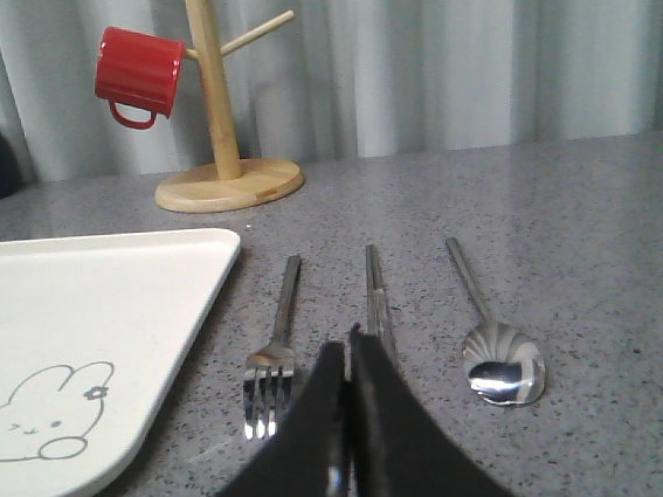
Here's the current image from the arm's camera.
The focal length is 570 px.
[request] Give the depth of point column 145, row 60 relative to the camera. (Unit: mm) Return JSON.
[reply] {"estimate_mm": 511}
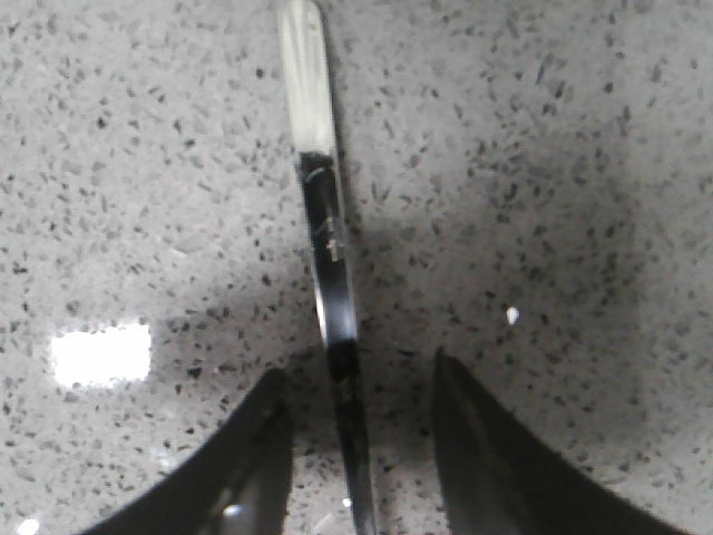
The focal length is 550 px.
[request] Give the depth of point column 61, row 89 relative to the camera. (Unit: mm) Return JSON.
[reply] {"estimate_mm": 115}
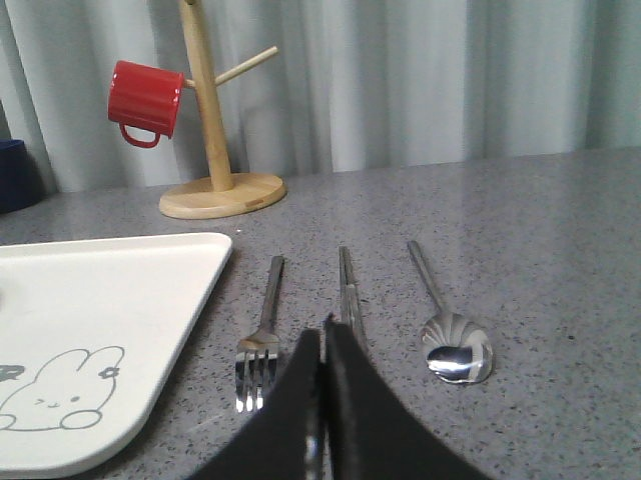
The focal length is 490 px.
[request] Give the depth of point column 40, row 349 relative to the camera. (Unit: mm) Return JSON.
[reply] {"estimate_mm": 319}
